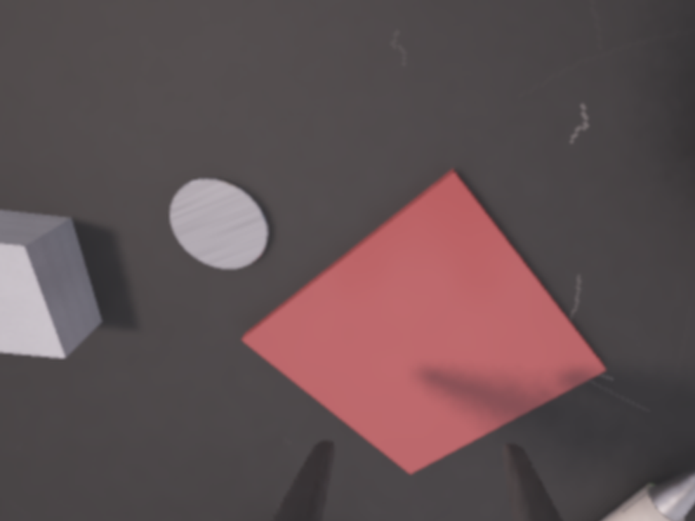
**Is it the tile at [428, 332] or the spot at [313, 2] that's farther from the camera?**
the tile at [428, 332]

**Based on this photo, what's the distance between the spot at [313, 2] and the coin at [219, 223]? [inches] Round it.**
2 in

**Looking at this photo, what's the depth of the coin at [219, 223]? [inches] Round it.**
5 in

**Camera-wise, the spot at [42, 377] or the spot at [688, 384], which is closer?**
the spot at [688, 384]

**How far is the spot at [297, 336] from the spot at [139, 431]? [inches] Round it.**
3 in

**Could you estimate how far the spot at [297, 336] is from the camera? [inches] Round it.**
5 in

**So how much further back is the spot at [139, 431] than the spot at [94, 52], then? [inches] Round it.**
2 in

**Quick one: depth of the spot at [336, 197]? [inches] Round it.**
4 in

